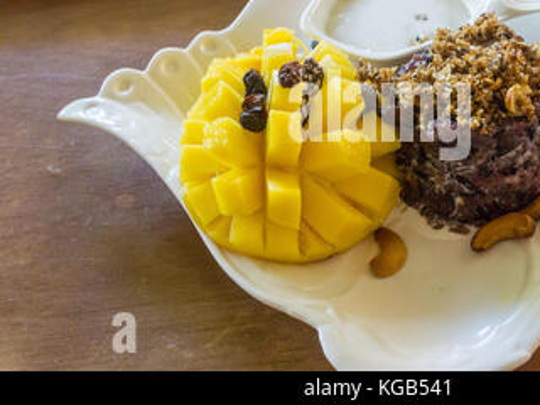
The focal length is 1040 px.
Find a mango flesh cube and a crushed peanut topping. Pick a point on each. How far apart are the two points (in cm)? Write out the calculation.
Mango flesh cube: pixel (333, 215), depth: about 41.2 cm
Crushed peanut topping: pixel (478, 68), depth: about 41.7 cm
Offset in the image plane: about 8.3 cm
Depth offset = 41.7 - 41.2 = 0.5 cm
Distance = sqrt(offset in the image plane^2 + depth offset^2) = sqrt(8.3^2 + 0.5^2) = 8.3 cm
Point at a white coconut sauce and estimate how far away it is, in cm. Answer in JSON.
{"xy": [395, 12], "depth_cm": 49.7}
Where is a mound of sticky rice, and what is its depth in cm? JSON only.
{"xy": [491, 122], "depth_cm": 40.7}
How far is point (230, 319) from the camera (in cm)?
42.5
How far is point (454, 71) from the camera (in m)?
0.42
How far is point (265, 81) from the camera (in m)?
0.42
